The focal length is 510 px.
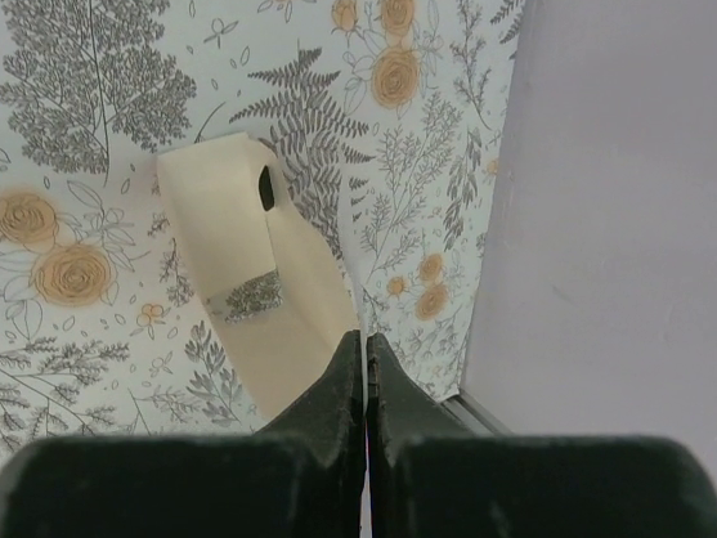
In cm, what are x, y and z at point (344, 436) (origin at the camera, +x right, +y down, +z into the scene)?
(-0.2, 2.5, 7.6)

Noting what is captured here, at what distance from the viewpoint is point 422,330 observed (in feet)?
1.625

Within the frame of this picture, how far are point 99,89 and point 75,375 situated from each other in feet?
0.569

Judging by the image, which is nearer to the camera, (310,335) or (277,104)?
(277,104)

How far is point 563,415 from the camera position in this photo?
49.2 centimetres

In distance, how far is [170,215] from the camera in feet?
0.975

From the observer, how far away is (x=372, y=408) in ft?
0.297

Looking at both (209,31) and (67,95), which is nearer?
(67,95)

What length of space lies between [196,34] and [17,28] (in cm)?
7.9

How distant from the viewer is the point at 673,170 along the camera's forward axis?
1.112 ft

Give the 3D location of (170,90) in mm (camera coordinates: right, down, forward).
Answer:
(-101, -95, 274)

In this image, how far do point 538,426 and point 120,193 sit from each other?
45.8cm

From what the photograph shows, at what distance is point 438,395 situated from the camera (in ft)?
1.861

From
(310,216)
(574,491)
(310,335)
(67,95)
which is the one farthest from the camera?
(310,216)

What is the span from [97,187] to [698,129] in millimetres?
365

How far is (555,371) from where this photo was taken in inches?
19.07

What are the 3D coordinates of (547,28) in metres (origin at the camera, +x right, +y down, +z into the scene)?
(0.145, -0.183, 0.384)

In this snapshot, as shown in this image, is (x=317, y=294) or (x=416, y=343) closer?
(x=317, y=294)

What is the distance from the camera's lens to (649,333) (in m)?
0.389

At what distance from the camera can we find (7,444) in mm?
310

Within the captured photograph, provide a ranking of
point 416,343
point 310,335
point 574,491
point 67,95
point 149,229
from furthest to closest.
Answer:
point 416,343
point 310,335
point 149,229
point 67,95
point 574,491

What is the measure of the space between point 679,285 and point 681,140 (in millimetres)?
103

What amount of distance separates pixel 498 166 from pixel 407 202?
0.341 feet
